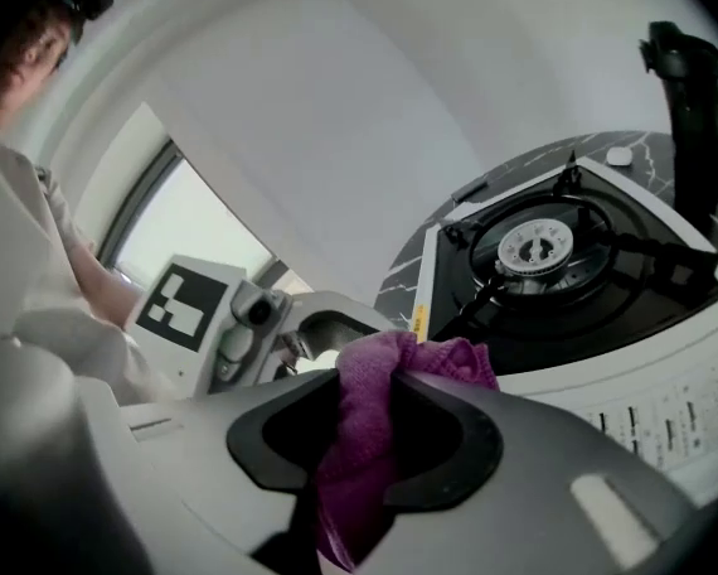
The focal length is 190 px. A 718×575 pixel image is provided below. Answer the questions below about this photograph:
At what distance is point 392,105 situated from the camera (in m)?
0.586

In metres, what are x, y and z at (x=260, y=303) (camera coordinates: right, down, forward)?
(-0.069, 0.011, 0.125)

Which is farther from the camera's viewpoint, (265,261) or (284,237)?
(265,261)

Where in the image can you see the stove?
[566,272]

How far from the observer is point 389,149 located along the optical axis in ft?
2.101

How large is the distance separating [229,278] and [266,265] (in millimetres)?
952

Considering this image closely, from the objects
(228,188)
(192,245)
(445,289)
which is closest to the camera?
(445,289)

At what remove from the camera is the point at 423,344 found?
103 mm

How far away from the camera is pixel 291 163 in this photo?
55.9 centimetres

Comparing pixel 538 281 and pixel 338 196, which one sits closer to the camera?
pixel 538 281

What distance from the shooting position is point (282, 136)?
52.2 cm

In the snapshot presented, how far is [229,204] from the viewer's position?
1.755 feet

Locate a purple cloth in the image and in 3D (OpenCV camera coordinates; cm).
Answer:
(369, 450), at (0.4, 7.7, 7.5)

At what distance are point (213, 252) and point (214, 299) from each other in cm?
107.2

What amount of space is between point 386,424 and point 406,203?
30.58 inches

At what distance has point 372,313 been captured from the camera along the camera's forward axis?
0.155 m

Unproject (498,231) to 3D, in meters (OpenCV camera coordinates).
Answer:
(0.145, -0.057, 0.166)

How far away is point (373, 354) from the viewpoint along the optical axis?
10.0cm

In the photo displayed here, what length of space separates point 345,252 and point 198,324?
2.038 feet
